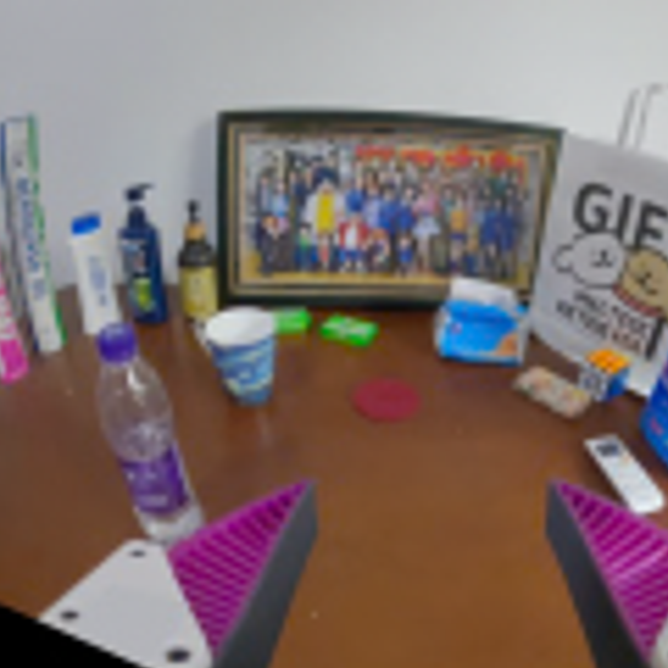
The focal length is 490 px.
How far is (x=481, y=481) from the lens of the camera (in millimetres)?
518

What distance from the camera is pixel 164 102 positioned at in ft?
2.628

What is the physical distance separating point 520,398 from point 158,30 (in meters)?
0.894

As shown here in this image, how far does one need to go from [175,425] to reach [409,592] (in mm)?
360

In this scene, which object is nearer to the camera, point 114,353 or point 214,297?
point 114,353

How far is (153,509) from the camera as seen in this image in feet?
1.338

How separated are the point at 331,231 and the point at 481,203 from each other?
269 mm

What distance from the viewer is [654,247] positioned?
55.0 centimetres

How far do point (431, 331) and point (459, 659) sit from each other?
1.847 ft

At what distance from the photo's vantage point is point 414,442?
1.904 ft

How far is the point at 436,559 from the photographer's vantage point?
1.421ft

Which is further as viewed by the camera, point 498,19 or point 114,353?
point 498,19

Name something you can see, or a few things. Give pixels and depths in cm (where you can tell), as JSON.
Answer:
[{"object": "white cup", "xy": [247, 353], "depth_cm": 58.1}, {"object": "desk", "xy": [398, 520], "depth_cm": 47.9}, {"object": "clear bottle", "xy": [147, 425]}]

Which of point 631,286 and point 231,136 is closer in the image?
point 631,286

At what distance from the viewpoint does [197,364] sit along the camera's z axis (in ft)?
2.389

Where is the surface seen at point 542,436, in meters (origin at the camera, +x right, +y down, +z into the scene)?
(0.262, 0.137, 0.575)

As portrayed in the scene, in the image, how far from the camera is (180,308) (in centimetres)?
88.6

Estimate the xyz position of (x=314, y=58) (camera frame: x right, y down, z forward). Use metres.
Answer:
(-0.055, -0.476, 0.757)
